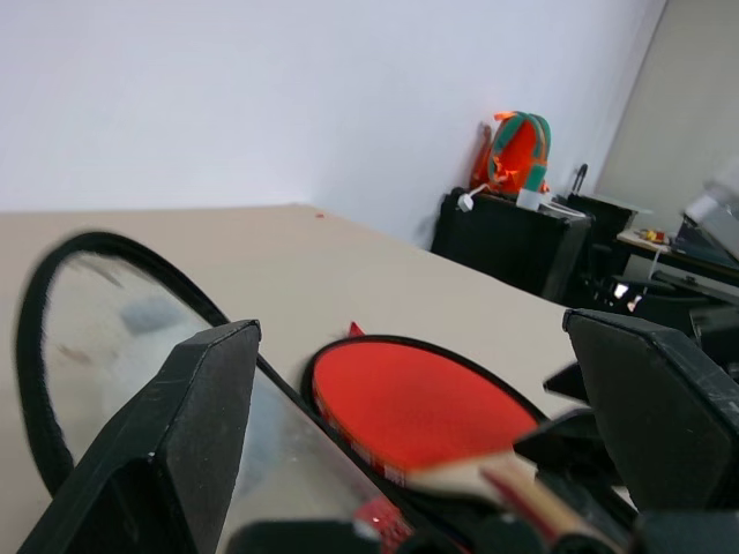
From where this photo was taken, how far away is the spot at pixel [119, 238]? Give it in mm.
~168 millimetres.
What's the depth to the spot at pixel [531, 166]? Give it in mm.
~1163 millimetres.
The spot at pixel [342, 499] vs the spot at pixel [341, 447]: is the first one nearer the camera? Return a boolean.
True
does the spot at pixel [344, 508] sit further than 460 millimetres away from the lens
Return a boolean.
False
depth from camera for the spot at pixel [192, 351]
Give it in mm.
~77 millimetres.
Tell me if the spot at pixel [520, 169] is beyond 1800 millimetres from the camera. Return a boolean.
False
